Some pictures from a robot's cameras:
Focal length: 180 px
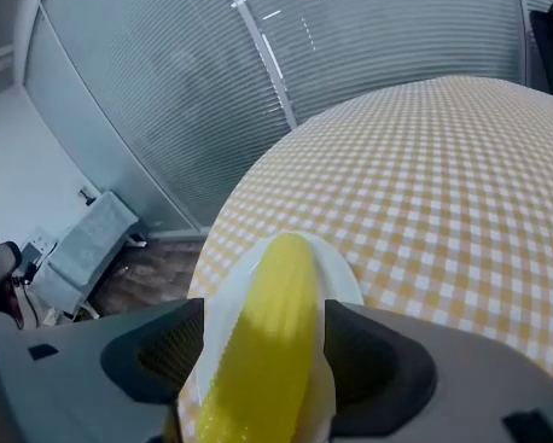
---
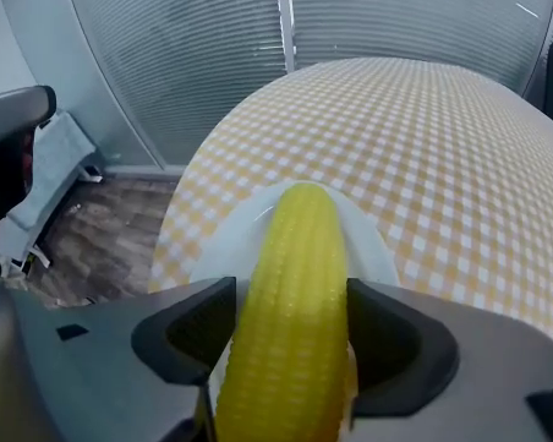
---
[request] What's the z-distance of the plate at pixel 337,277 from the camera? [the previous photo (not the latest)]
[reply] About 0.14 m
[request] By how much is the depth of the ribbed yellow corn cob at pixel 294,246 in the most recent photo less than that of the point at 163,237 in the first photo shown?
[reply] 1.71 m
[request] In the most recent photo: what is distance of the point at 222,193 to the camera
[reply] About 0.17 m
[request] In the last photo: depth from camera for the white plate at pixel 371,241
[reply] About 0.12 m
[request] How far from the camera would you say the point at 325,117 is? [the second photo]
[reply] About 0.22 m
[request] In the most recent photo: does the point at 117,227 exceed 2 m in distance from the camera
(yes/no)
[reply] No
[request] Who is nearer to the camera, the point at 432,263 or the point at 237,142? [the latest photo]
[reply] The point at 432,263
